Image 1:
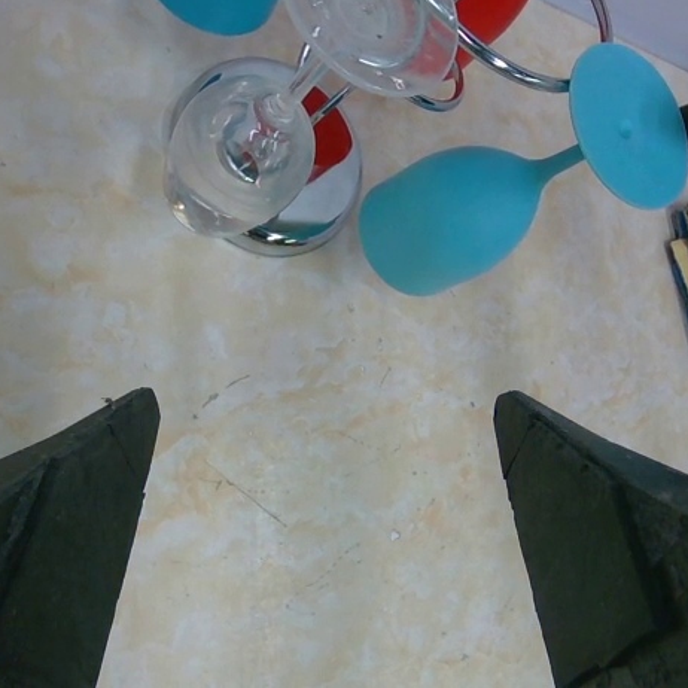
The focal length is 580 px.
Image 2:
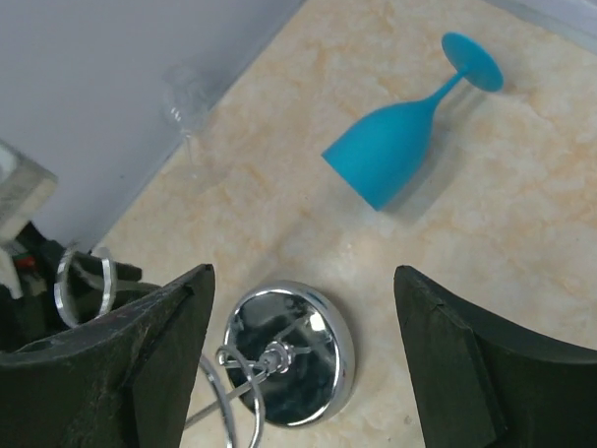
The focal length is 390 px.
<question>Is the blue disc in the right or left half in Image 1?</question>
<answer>Right</answer>
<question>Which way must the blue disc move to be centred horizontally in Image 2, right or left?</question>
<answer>Left</answer>
